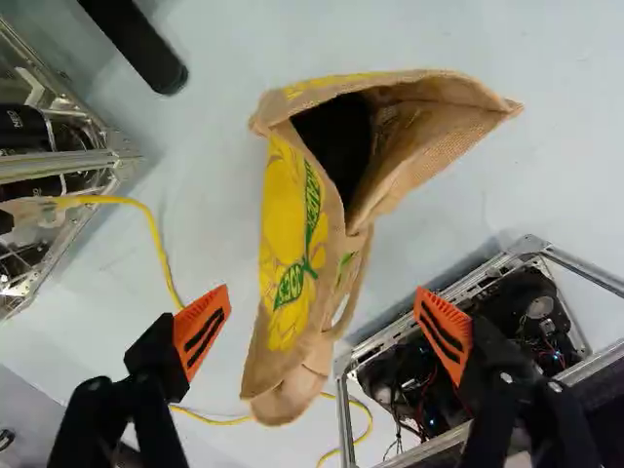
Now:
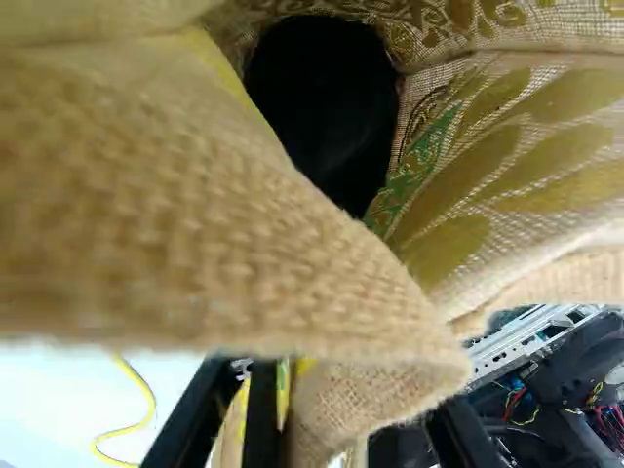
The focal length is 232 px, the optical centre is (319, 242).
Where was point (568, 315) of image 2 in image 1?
[499, 269]
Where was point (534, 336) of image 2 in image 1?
[476, 285]
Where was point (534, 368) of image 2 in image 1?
[476, 307]
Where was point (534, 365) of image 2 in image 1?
[476, 305]
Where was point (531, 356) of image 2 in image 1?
[473, 298]
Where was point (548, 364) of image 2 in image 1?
[485, 304]
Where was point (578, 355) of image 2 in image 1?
[505, 295]
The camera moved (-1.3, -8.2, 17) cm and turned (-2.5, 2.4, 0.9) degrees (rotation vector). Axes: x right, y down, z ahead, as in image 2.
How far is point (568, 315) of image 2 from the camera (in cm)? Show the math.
Match in image 1: (499, 269)
Lens distortion: too large to triangulate
Estimated depth ≈ 34.4 cm
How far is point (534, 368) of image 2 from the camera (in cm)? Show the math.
Match in image 1: (476, 307)
Lens distortion: too large to triangulate
Estimated depth ≈ 35.3 cm
